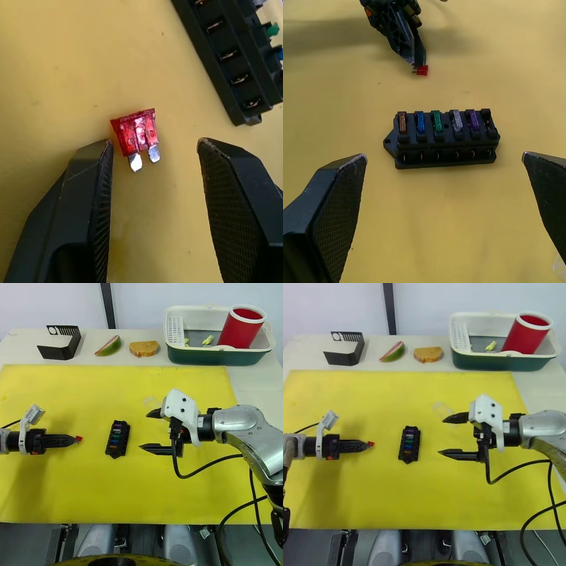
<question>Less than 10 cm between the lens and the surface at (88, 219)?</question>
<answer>yes</answer>
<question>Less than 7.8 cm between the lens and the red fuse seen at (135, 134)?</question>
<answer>no</answer>
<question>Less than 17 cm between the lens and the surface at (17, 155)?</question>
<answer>yes</answer>
